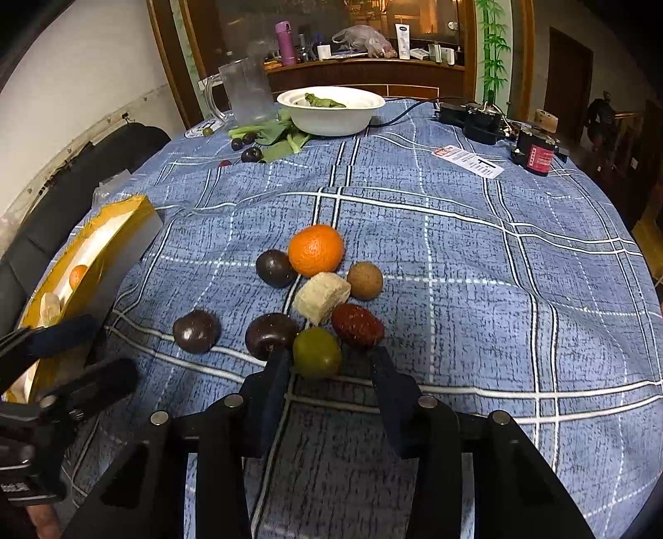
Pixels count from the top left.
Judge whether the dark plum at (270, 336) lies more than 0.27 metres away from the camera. No.
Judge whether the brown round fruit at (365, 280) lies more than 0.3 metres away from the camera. No.
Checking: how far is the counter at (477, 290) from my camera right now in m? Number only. 0.14
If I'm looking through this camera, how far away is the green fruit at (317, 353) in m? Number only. 0.11
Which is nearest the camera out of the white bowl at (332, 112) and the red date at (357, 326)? red date
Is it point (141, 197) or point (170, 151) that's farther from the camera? point (170, 151)
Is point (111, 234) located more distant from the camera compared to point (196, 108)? No.
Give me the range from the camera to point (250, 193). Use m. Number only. 0.24
